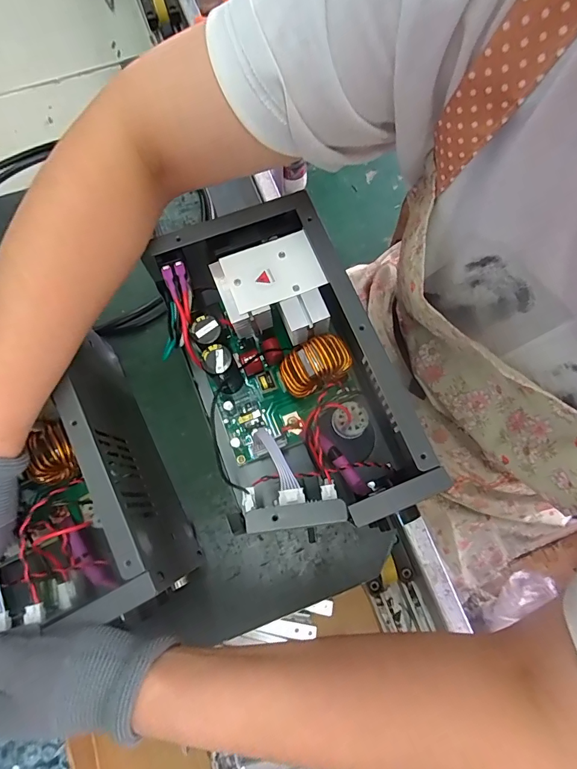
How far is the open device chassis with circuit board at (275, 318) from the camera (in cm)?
33.7
